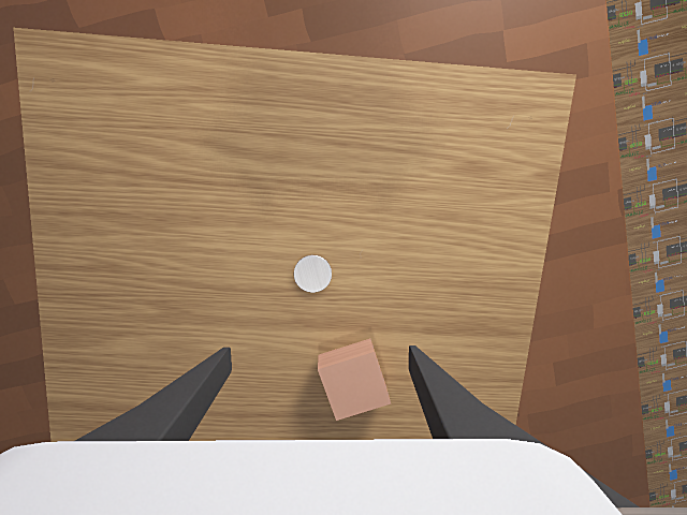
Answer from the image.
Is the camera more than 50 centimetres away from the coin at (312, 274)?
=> No.
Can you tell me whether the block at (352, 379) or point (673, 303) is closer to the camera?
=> The block at (352, 379).
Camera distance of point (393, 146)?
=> About 23.6 centimetres.
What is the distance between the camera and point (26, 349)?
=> About 25.4 centimetres.
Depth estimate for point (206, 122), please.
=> About 23.0 centimetres.
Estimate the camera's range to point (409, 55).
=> About 22.6 centimetres.
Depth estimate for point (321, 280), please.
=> About 24.9 centimetres.
